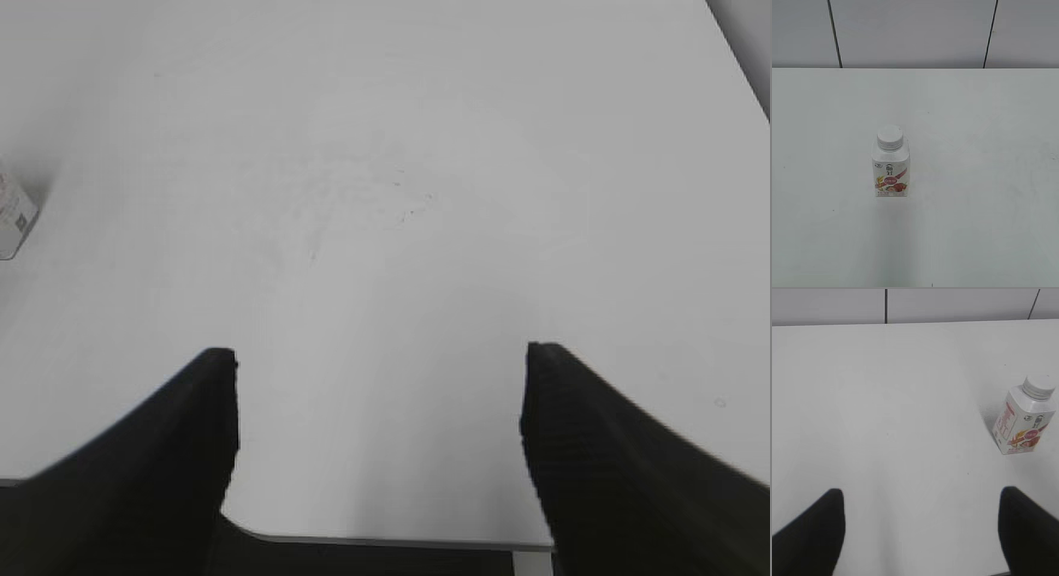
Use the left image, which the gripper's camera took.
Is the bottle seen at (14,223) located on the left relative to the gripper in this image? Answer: yes
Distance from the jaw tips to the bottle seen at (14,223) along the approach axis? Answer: Around 31.2 centimeters to go.
